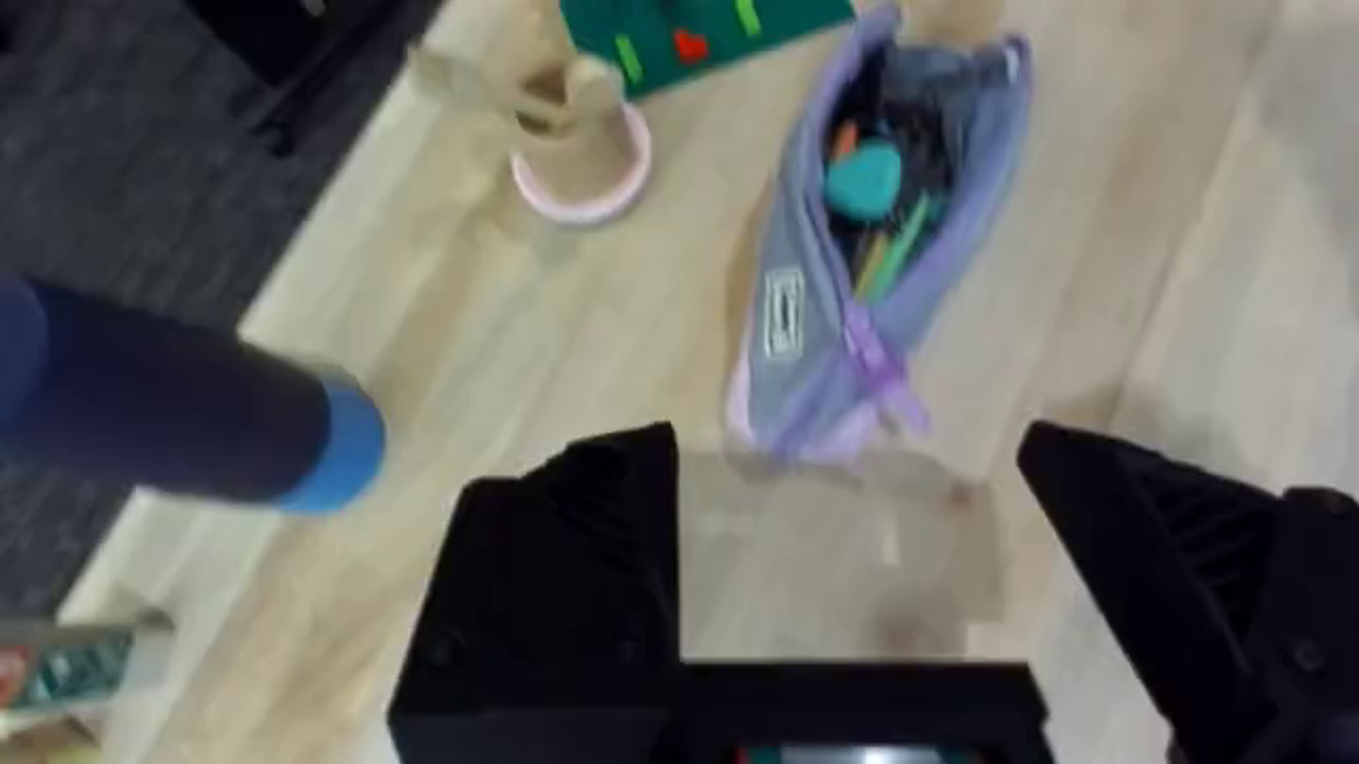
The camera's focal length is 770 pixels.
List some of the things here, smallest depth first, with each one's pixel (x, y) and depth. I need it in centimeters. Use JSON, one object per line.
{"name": "dark blue bottle", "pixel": [90, 387], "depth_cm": 24.8}
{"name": "gray pencil case", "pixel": [818, 368], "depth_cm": 32.4}
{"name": "green pen", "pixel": [899, 249], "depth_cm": 38.2}
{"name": "teal round object", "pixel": [863, 185], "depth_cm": 38.3}

